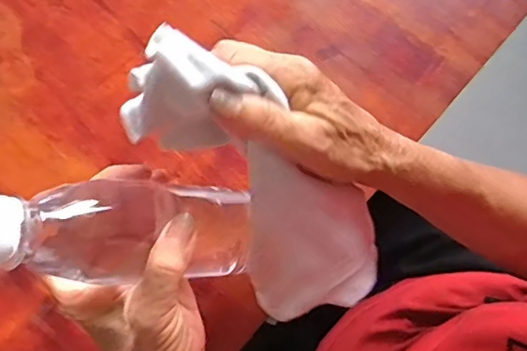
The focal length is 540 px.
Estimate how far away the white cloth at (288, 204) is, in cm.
30.6
